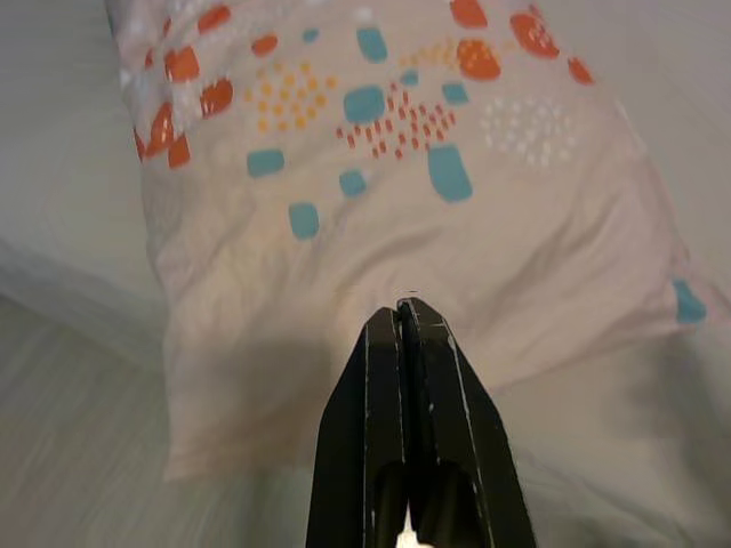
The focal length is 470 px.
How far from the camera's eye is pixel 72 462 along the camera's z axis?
804 mm

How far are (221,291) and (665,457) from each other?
1.117 feet

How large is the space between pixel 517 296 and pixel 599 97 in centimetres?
15.6

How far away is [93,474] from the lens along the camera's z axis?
2.619ft

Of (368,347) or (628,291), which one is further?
(628,291)

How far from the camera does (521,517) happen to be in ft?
0.201

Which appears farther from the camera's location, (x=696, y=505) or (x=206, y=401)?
(x=696, y=505)

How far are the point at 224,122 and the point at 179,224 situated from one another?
7.1cm

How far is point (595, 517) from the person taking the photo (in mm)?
355

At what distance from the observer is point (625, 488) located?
0.342 metres

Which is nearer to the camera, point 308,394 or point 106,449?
point 308,394

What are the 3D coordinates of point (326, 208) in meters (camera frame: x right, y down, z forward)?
(-0.024, -0.038, 0.267)

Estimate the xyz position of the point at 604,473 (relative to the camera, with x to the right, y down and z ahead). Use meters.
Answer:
(0.175, 0.147, 0.343)

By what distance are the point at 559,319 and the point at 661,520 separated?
19.4 cm

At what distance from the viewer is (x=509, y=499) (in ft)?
0.204

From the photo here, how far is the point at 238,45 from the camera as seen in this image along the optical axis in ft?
1.042

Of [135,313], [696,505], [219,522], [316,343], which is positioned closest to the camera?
[316,343]

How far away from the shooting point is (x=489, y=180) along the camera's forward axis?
0.888 feet

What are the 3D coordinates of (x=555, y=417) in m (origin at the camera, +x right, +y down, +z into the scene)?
(0.140, 0.107, 0.349)

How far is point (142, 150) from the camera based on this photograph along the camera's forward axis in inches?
13.83

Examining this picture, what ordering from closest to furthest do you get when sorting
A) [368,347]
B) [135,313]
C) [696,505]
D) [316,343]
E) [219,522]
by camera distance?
1. [368,347]
2. [316,343]
3. [696,505]
4. [135,313]
5. [219,522]

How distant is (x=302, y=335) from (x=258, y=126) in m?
0.134

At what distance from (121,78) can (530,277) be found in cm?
37.0
